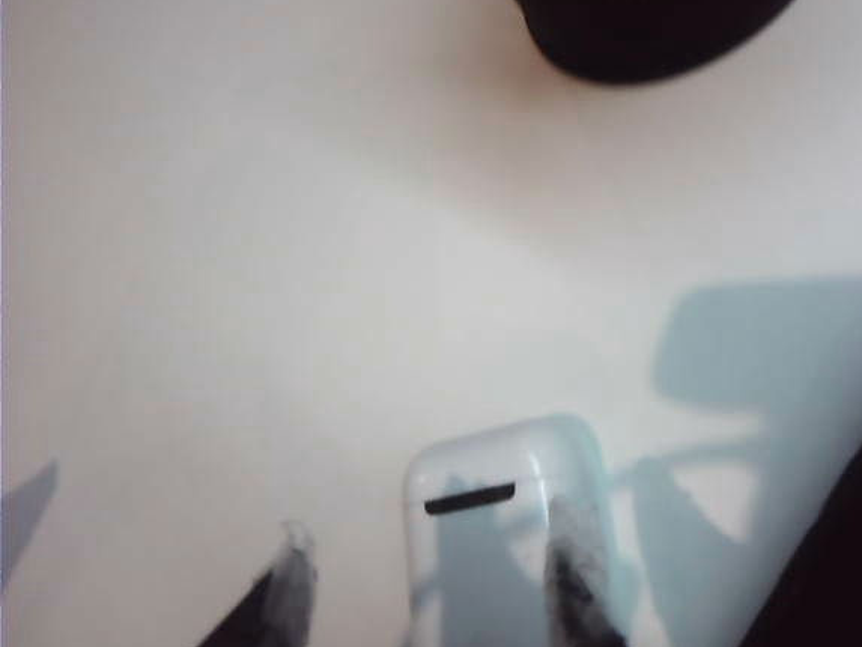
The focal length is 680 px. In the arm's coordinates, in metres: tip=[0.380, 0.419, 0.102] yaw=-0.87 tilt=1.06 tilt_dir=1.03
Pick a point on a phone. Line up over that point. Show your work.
Phone: at (491, 557)
Where the gripper would land: (549, 570)
Gap right in the image: about -0.012 m
Gap up in the image: about 0.003 m
Image right, in the arm's axes = (cos(yaw), sin(yaw)) = (cos(-0.87), sin(-0.87)) = (0.645, -0.764)
Image up, in the arm's axes = (-sin(yaw), cos(yaw)) = (0.764, 0.645)
Move = gap right * image right + gap up * image up = -0.012 * (0.645, -0.764) + 0.003 * (0.764, 0.645) = (-0.005, 0.011) m
Goal = tip + move = (0.380, 0.419) + (-0.005, 0.011) = (0.375, 0.430) m
Distance to move = sqrt((-0.005)^2 + 0.011^2) = 0.012 m
Lined up to begin with (within 0.02 m)? 0.012 < 0.02, so yes
